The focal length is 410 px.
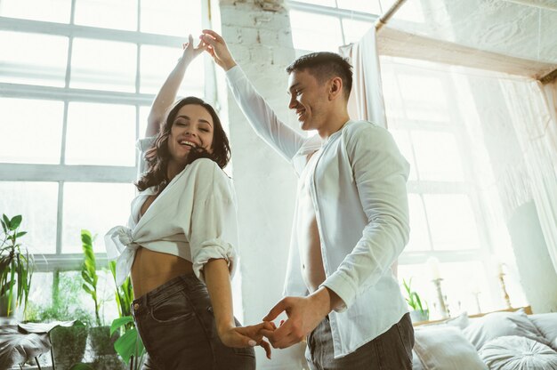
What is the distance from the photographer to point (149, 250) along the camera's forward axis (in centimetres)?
105

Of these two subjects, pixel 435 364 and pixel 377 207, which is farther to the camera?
pixel 435 364

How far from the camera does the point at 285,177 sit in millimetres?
2719

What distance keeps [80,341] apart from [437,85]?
2896 mm

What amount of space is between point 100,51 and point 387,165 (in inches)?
114

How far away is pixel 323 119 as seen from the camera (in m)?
1.50

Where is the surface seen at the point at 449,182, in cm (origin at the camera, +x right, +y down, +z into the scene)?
(122, -2, 296)

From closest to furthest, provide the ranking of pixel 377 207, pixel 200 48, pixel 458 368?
pixel 377 207 → pixel 200 48 → pixel 458 368

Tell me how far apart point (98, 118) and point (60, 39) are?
28.7 inches

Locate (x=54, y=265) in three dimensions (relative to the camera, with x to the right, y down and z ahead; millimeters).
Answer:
(-1387, 499, 2568)

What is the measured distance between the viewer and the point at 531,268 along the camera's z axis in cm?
370

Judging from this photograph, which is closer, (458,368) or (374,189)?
(374,189)

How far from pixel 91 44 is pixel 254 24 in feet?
4.28

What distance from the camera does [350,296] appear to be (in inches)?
34.0

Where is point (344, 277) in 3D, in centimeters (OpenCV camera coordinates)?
(14, 20, 88)

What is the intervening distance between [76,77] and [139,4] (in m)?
0.90

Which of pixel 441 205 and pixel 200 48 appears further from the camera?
pixel 441 205

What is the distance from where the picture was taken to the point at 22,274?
210 centimetres

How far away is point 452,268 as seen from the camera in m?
3.85

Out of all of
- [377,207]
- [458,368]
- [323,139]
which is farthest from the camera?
[458,368]

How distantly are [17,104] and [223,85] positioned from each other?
1457 mm

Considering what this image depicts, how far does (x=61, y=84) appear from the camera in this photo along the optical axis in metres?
3.06

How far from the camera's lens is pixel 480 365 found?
7.97ft
